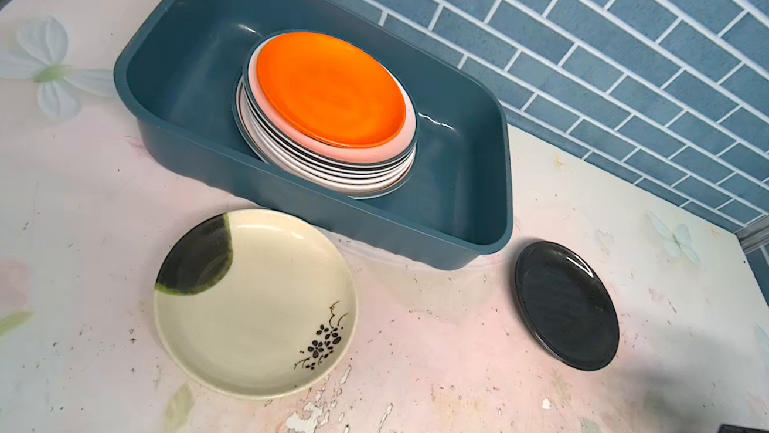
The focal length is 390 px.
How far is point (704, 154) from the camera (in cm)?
68.0
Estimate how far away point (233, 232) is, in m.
0.330
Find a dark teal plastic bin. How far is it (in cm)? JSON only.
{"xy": [199, 14], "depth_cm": 39.2}
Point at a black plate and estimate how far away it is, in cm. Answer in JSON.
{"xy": [567, 308], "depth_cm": 46.6}
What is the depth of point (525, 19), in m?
0.523
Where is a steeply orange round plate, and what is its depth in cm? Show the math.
Pixel: (328, 88)
Opposite edges: (259, 54), (402, 126)
Apparent size = sqrt((402 - 259)^2 + (126 - 54)^2) = 160 px
Real size ≈ 15.1 cm
Distance = focal length * real size / apparent size = 390 * 15.1 / 160 = 36.8 cm
